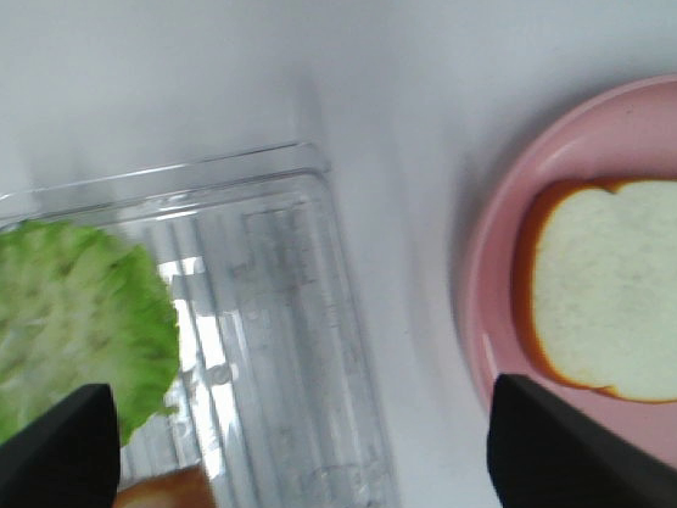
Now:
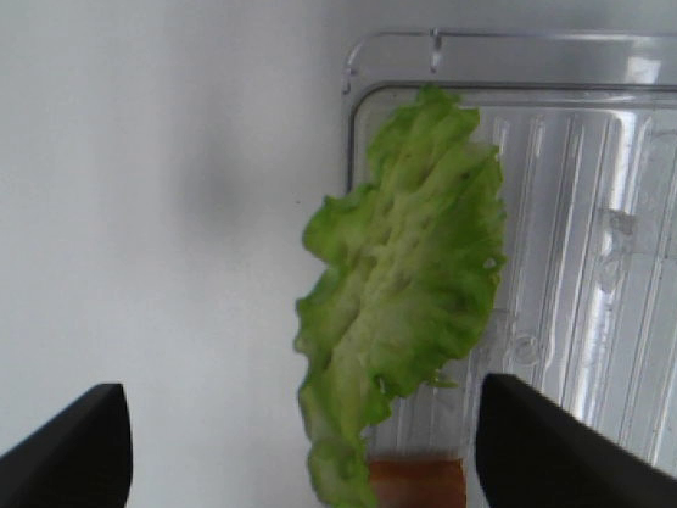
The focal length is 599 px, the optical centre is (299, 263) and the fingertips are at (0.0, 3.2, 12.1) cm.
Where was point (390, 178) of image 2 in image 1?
[21, 274]
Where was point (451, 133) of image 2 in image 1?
[76, 242]
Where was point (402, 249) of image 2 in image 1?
[83, 319]
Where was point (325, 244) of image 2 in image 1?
out of view
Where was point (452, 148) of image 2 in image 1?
[86, 250]
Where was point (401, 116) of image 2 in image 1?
[2, 238]
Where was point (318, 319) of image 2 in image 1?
out of view
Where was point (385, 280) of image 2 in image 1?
[73, 341]
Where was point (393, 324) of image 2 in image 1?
[107, 374]
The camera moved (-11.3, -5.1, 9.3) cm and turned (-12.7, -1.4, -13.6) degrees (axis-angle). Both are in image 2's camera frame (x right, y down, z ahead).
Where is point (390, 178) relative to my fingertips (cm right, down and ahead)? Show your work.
In image 1: (21, 274)
Lens distortion: small
With the camera's turn undone = (21, 274) rotated by (12.7, 1.4, 13.6) degrees = (51, 75)
Disparity in x = 51 - 390 = -339 px
Pixels from centre = 51 - 299 = -248 px
Depth = (focal length * move right - pixels from centre * move ahead) / disparity = (599 * (-11.3) - (-248) * 9.3) / (-339) = (-6768.7 - (-2306.4)) / (-339) = -4462.3 / (-339) = 13.2 cm
Right of the camera = (x - centre x) * depth / focal length = (390 - 299) * 13.2 / 599 = 2.0 cm
Down from the camera = (y - centre y) * depth / focal length = (178 - 263) * 13.2 / 599 = -1.9 cm
Offset = (right, down, depth) - fingertips = (2.0, -1.9, 13.2) - (0.0, 3.2, 12.1) = (2.0, -5.1, 1.1) cm
Would closing now pinch that exact spot? no
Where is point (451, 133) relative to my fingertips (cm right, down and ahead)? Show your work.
In image 1: (76, 242)
Lens distortion: small
With the camera's turn undone = (76, 242) rotated by (12.7, 1.4, 13.6) degrees = (111, 55)
Disparity in x = 111 - 451 = -340 px
Pixels from centre = 111 - 299 = -188 px
Depth = (focal length * move right - pixels from centre * move ahead) / disparity = (599 * (-11.3) - (-188) * 9.3) / (-340) = (-6768.7 - (-1748.4)) / (-340) = -5020.3 / (-340) = 14.8 cm
Right of the camera = (x - centre x) * depth / focal length = (451 - 299) * 14.8 / 599 = 3.8 cm
Down from the camera = (y - centre y) * depth / focal length = (133 - 263) * 14.8 / 599 = -3.2 cm
Offset = (right, down, depth) - fingertips = (3.8, -3.2, 14.8) - (0.0, 3.2, 12.1) = (3.8, -6.4, 2.7) cm
Would closing now pinch that exact spot? no
